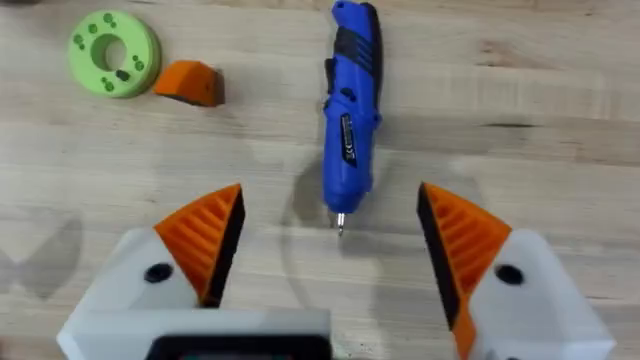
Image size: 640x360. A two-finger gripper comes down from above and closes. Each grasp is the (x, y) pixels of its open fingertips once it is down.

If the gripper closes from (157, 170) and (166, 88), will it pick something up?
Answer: No

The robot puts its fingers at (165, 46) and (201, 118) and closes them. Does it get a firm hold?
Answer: Yes

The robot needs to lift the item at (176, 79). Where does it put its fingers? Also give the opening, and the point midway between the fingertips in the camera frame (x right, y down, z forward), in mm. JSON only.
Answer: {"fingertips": [[162, 110], [202, 54]], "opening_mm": 62, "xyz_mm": [-129, -83, 331]}

